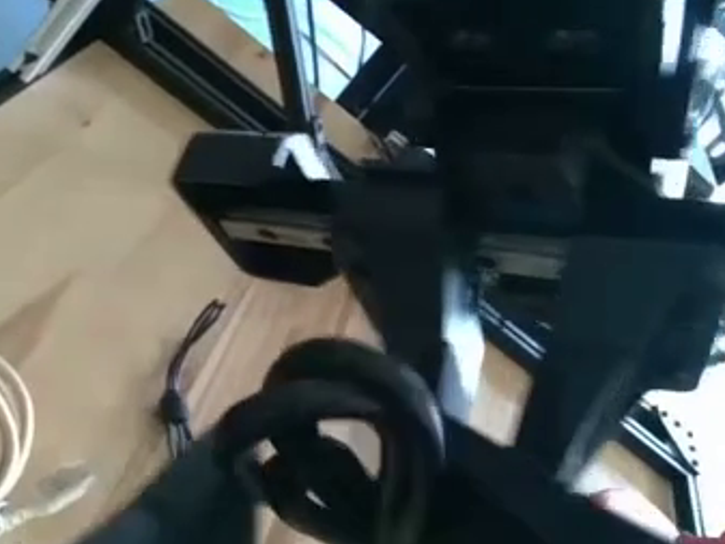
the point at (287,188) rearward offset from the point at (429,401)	8.2 centimetres.
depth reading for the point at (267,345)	52.0 centimetres.
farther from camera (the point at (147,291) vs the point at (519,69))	The point at (147,291).
